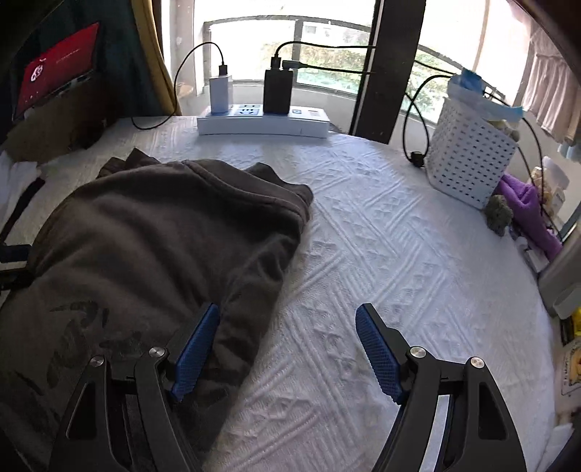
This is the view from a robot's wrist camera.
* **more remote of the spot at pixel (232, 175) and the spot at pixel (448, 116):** the spot at pixel (448, 116)
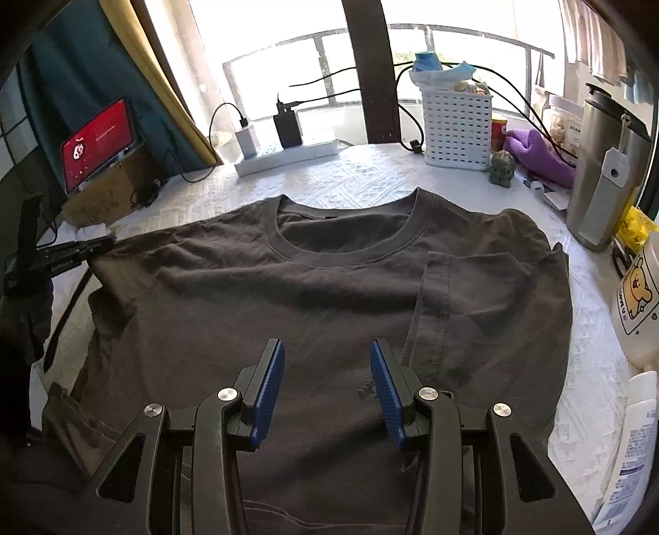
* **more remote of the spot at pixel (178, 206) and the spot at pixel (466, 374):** the spot at pixel (178, 206)
